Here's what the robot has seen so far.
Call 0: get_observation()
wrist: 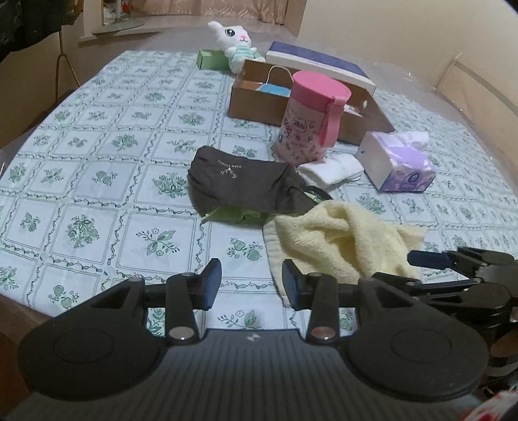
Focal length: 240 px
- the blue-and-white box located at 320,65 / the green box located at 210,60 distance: 33.0cm
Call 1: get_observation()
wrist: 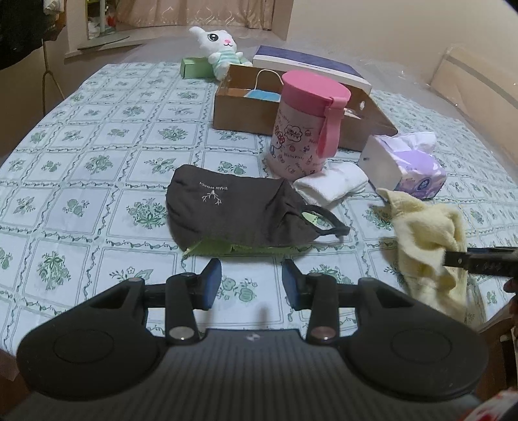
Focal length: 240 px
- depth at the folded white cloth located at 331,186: 29.5cm
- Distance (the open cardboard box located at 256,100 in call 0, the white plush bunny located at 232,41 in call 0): 28.9cm
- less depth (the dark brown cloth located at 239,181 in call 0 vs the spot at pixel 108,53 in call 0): the dark brown cloth located at 239,181 in call 0
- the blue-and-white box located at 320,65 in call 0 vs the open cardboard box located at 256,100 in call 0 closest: the open cardboard box
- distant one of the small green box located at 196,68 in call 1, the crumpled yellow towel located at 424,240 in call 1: the small green box
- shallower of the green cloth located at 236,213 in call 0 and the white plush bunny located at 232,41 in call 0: the green cloth
